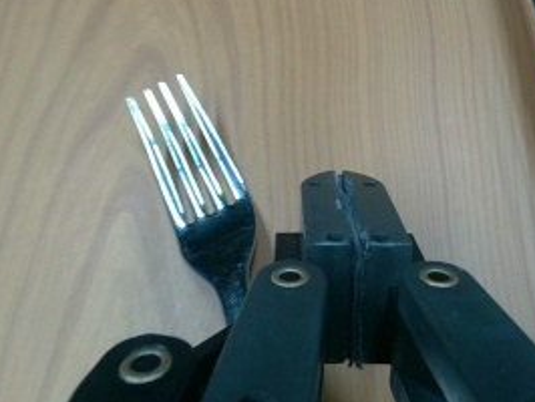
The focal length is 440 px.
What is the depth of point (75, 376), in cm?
11.9
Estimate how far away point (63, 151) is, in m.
0.147
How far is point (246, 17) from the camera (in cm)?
15.5
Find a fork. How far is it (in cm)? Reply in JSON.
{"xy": [214, 226], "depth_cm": 12.6}
